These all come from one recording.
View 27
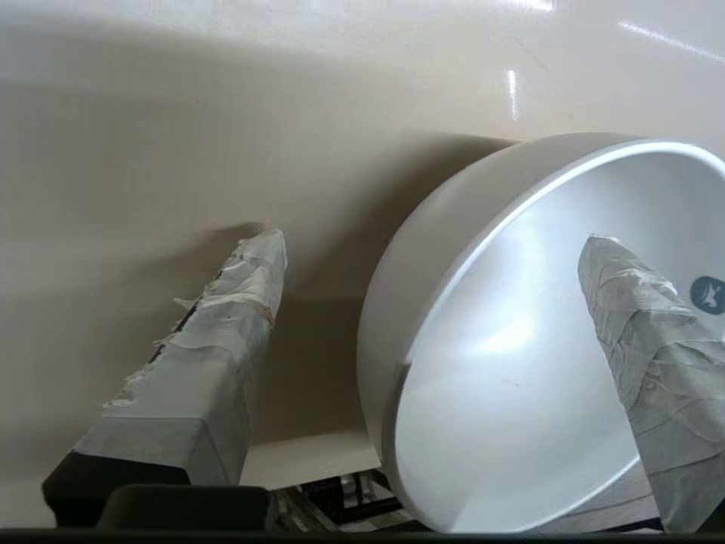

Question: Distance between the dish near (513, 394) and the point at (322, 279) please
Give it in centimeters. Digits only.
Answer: 7.7

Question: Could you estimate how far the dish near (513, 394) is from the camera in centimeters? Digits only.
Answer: 16.5

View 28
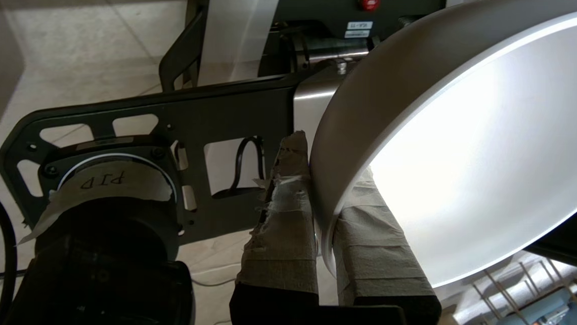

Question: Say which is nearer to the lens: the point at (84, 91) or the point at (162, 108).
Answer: point at (162, 108)

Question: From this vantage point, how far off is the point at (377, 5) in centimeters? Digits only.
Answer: 47.7

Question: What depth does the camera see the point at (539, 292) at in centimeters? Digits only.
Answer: 251.9

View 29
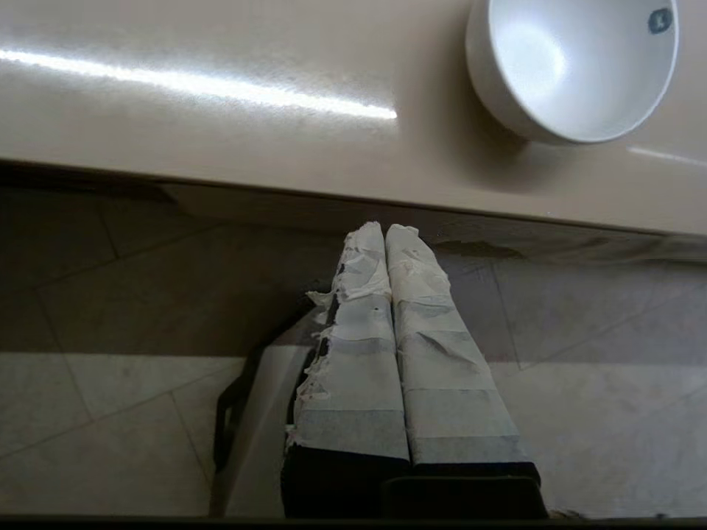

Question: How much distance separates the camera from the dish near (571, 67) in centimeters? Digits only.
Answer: 28.8

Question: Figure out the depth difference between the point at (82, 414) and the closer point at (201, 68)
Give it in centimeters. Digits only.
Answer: 80.1

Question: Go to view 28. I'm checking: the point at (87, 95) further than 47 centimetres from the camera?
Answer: yep

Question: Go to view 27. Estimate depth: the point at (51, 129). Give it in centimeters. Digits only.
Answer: 10.5

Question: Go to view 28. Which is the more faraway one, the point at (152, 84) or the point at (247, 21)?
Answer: point at (152, 84)

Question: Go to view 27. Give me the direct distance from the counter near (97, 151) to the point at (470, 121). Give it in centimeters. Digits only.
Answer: 9.7

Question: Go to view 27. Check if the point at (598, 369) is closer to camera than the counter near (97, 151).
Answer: nope

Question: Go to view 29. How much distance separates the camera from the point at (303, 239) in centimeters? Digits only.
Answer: 115.0

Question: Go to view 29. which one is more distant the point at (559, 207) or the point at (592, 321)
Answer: point at (592, 321)

